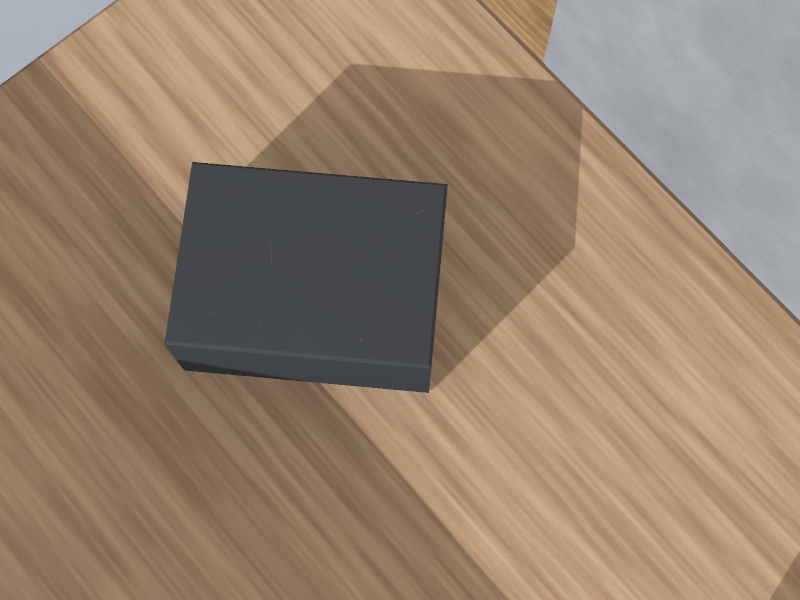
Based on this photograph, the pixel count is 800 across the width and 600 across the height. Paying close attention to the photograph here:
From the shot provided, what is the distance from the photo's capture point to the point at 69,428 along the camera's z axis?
313 millimetres

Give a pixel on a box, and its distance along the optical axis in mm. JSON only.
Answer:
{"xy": [308, 277], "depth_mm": 293}

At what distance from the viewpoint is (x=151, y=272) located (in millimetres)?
325

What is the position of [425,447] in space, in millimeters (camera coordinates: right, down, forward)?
(7, 38, 311)

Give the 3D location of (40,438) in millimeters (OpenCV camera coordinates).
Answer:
(-92, 36, 312)

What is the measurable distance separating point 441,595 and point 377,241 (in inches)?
3.50

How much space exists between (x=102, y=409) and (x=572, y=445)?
0.121m

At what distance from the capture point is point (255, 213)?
29.8cm

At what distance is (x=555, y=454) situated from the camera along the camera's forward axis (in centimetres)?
31.1

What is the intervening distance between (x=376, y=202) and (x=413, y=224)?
0.035ft

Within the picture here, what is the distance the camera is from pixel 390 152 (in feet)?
1.096

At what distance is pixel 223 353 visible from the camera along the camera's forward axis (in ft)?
0.961

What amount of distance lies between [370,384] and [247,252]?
47 millimetres

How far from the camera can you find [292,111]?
1.107 feet

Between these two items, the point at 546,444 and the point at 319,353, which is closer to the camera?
the point at 319,353

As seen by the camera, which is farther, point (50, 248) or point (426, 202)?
point (50, 248)

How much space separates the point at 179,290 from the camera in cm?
29.3
